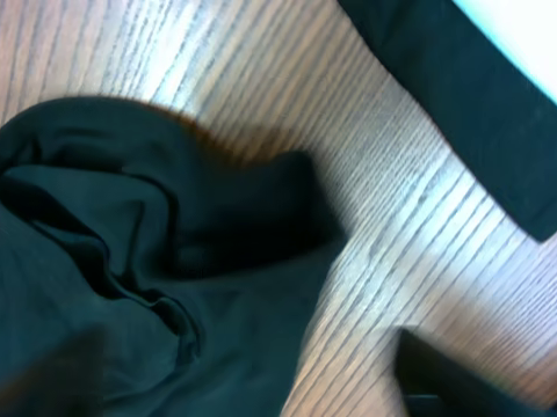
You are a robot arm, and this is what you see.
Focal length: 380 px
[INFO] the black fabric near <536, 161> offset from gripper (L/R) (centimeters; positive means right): +16.4
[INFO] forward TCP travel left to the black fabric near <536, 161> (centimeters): 13.4
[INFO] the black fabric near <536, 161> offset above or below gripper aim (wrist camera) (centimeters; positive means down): -0.6
